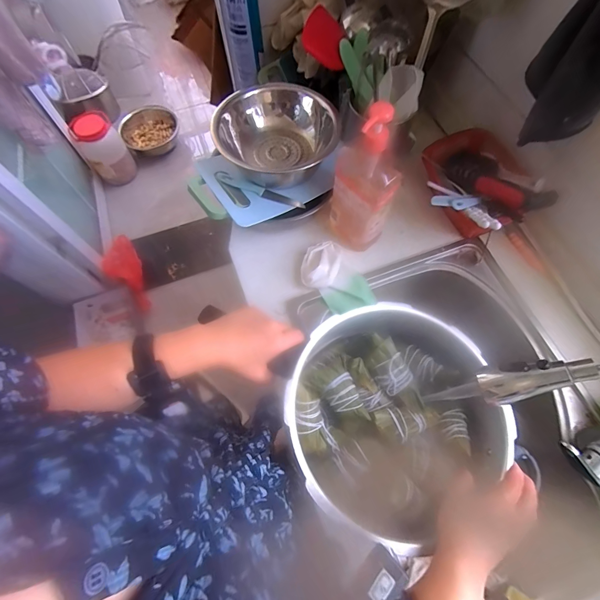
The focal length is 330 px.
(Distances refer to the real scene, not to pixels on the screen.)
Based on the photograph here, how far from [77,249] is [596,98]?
1.522 meters

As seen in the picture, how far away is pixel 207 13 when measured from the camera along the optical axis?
40.76 inches

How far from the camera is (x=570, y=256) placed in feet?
2.067

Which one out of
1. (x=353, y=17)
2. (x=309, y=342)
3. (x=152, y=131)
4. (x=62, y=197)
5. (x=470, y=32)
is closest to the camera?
(x=309, y=342)

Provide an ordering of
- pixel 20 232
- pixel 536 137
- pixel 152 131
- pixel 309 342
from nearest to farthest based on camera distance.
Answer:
pixel 309 342, pixel 536 137, pixel 20 232, pixel 152 131

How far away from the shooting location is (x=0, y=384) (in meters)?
0.214

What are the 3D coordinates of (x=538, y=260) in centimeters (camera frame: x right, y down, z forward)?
(48.0, -7.9, 67.0)

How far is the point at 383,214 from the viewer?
60.2cm

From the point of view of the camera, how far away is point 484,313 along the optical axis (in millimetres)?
675

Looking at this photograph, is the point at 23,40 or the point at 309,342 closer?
the point at 309,342

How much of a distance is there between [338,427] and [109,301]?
54.43 inches

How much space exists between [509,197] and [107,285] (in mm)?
1510

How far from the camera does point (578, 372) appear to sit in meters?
0.355

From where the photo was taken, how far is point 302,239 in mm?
696

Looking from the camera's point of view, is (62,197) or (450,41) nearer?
(450,41)

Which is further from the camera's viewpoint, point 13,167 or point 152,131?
point 152,131

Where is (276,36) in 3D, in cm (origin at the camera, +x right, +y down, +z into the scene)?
(-5.5, -60.5, 76.4)

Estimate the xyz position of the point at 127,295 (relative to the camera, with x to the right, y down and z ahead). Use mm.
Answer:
(-784, -23, 1509)

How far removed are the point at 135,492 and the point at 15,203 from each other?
1.200 meters

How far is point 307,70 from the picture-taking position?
0.745 meters

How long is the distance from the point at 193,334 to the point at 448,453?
36.4 centimetres

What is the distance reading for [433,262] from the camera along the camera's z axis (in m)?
0.682

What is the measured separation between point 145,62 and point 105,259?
1.122 m
